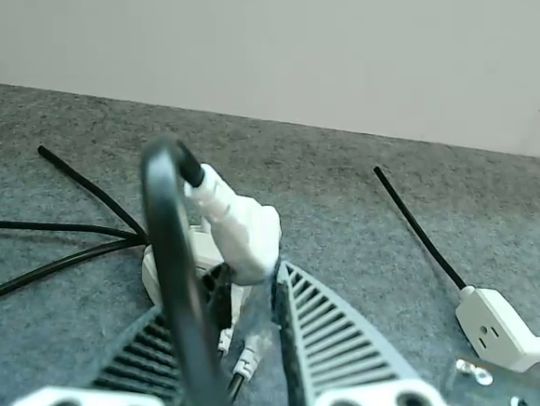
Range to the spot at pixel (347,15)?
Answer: ~350 millimetres
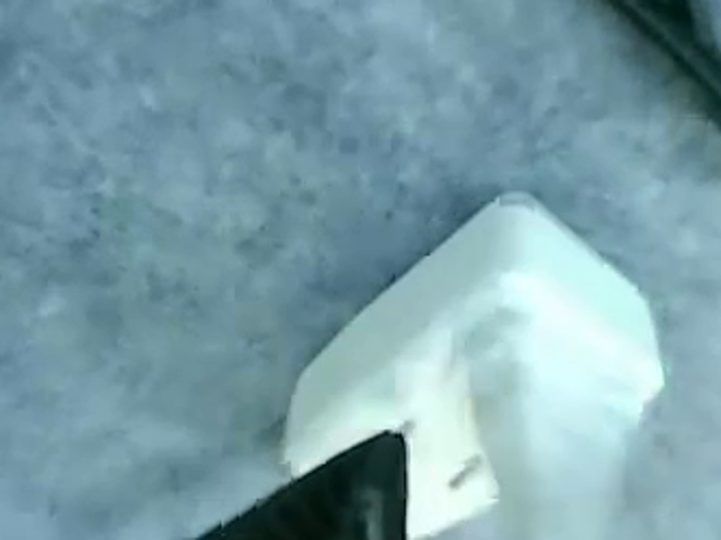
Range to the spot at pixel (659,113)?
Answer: ~116 millimetres
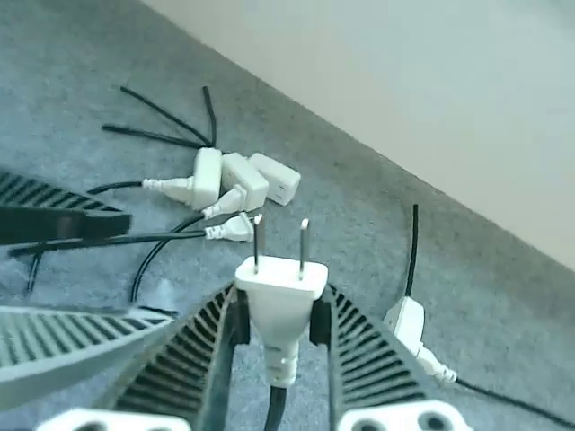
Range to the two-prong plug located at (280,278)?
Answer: ~116 millimetres
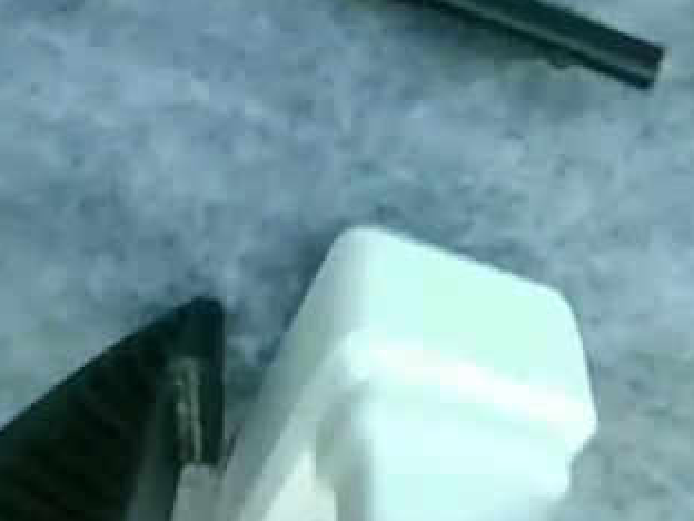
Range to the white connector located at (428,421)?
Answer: ~96 millimetres
